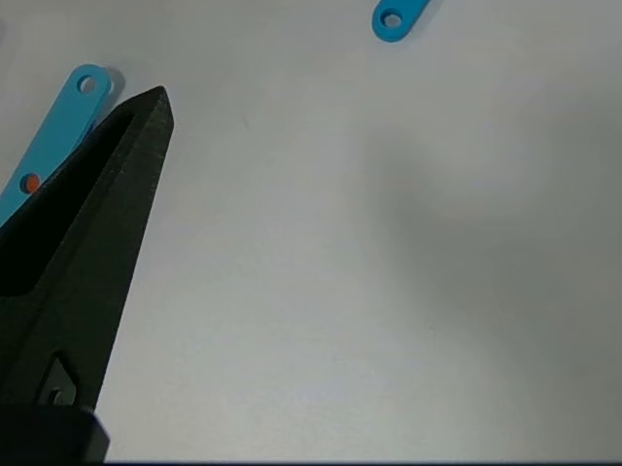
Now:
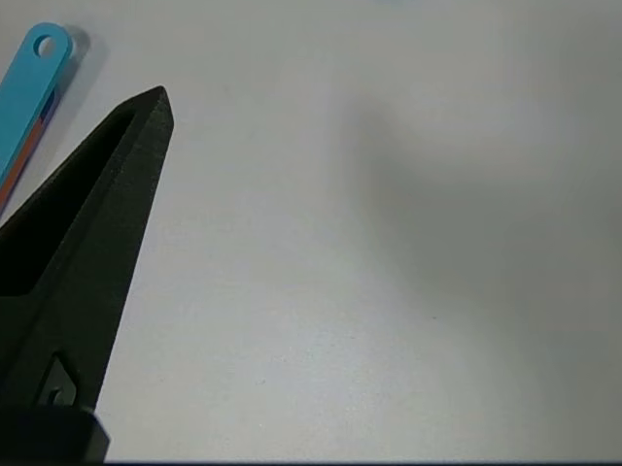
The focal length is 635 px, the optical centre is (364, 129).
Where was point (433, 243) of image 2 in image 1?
[430, 261]
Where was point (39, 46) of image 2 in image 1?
[81, 84]
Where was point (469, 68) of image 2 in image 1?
[461, 108]
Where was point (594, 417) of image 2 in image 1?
[573, 419]
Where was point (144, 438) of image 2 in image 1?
[165, 439]
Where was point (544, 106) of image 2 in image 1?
[527, 141]
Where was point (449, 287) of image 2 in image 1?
[443, 301]
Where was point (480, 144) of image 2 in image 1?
[471, 174]
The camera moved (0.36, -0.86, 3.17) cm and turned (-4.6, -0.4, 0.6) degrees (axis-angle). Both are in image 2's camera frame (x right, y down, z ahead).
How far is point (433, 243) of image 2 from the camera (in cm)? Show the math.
Same point in image 1: (430, 261)
Lens distortion: small
Corrected for the turn = (430, 261) rotated by (4.6, 0.4, -0.6) degrees = (435, 208)
Disparity in y = 208 - 243 = -35 px
Pixels from centre = 208 - 129 = 79 px
Depth = (focal length * move down - pixels from centre * move ahead) / disparity = (635 * (-0.86) - 79 * 3.17) / (-35) = (-546.1 - 250.43) / (-35) = -796.53 / (-35) = 22.8 cm
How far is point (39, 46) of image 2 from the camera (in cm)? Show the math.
Same point in image 1: (81, 84)
Lens distortion: small
Corrected for the turn = (81, 84) rotated by (4.6, 0.4, -0.6) degrees = (83, 36)
Disparity in x = 83 - 39 = 44 px
Pixels from centre = 83 - 364 = -281 px
Depth = (focal length * move right - pixels from centre * move ahead) / disparity = (635 * 0.36 - (-281) * 3.17) / 44 = (228.6 - (-890.77)) / 44 = 1119.37 / 44 = 25.4 cm
